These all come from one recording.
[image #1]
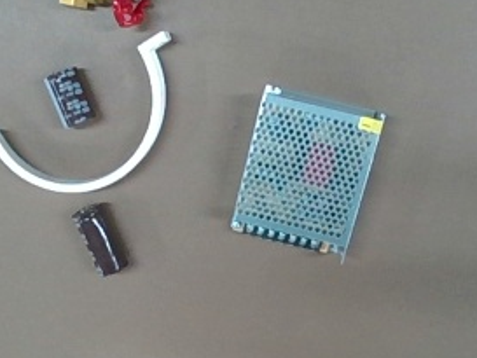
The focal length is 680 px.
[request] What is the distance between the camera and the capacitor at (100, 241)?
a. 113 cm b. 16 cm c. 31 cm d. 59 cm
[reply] d
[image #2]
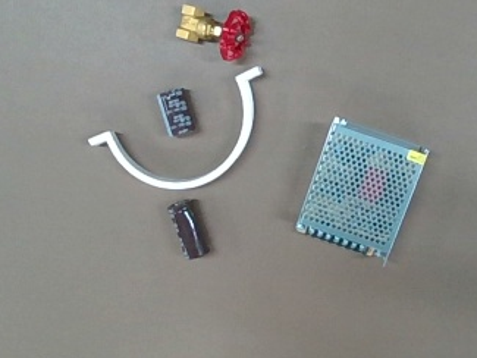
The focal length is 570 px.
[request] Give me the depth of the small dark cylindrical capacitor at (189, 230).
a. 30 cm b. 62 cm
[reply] b
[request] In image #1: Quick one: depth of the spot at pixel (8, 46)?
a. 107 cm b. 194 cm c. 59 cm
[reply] c
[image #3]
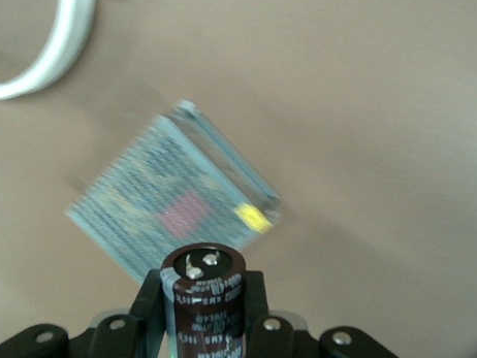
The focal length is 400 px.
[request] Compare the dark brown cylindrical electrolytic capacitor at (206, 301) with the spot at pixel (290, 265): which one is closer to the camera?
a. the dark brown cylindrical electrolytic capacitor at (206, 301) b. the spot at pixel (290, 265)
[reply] a
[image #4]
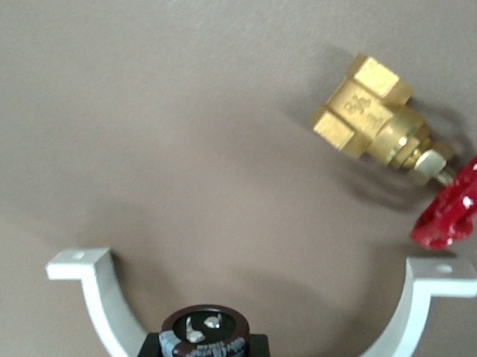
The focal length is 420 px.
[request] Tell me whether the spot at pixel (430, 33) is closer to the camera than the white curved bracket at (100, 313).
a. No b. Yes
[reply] b
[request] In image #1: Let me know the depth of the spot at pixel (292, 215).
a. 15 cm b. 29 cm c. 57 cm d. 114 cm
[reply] c
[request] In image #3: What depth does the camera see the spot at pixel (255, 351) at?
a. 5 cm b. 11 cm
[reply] b
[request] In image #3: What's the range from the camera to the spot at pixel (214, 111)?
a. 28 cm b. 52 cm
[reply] a
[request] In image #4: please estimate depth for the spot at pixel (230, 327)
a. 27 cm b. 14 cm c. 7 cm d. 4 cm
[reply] b
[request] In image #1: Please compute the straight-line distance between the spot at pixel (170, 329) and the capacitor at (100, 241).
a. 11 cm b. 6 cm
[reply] a
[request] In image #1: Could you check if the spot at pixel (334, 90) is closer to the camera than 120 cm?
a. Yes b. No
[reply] a
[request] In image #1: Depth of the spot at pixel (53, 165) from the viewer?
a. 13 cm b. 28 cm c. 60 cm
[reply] c
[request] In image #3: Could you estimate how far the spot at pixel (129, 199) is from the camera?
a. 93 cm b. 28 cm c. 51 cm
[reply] b
